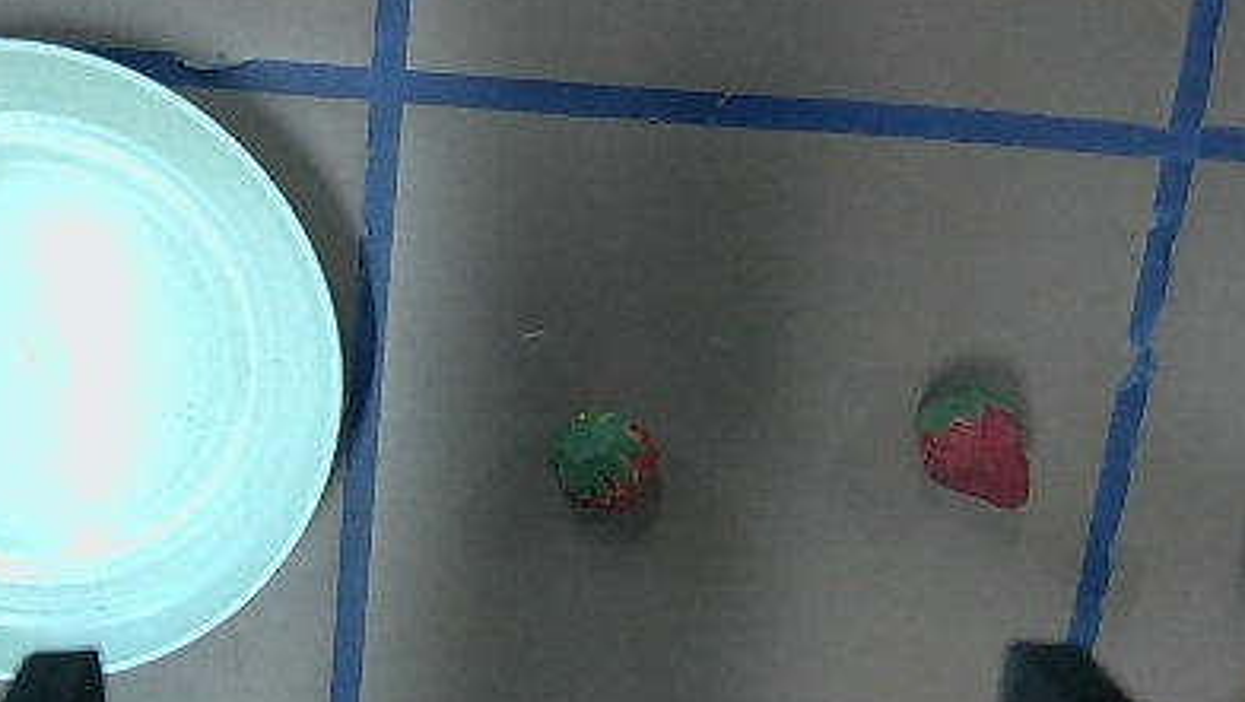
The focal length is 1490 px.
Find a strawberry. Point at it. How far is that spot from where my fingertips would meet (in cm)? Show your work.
Where the fingertips would meet: pixel (548, 691), depth ≈ 15.9 cm
Strawberry: pixel (970, 430), depth ≈ 43.6 cm
Forward = object depth − fingertip depth = 43.6 − 15.9 = 27.7 cm
Right of the fingertips ≈ 14.4 cm
Down from the fingertips ≈ -0.9 cm
Total distance = √(forward² + right² + down²) = √(27.7² + 14.4² + (-0.9)²) = 31.2 cm
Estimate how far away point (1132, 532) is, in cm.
47.3
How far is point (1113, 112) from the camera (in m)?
0.44
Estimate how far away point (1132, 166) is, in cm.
44.4
